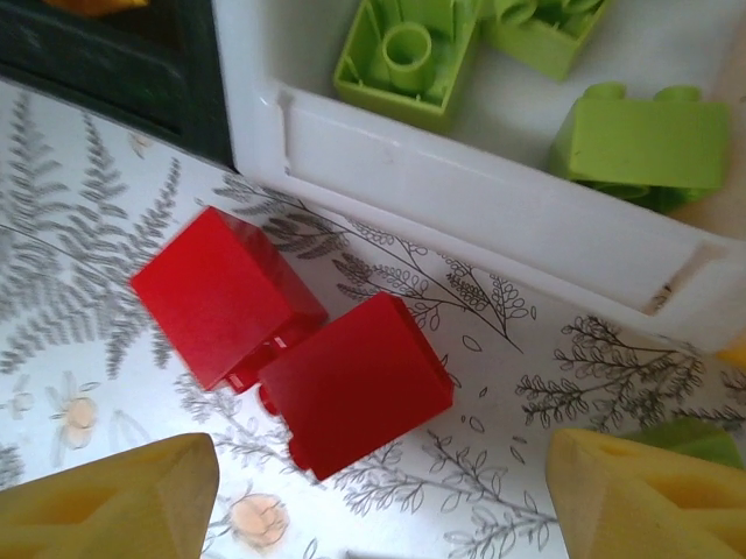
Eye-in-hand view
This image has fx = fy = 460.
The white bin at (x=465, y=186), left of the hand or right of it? right
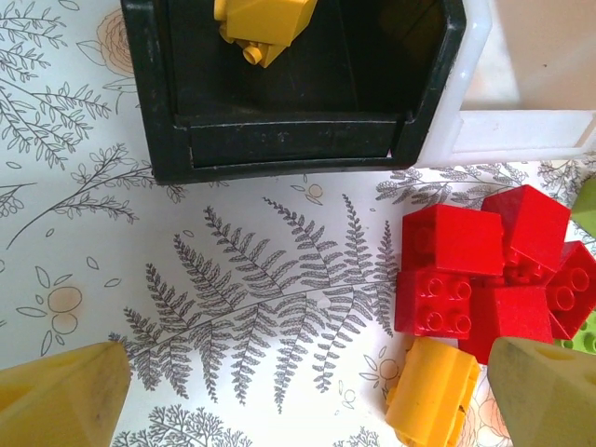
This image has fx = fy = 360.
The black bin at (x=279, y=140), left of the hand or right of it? left
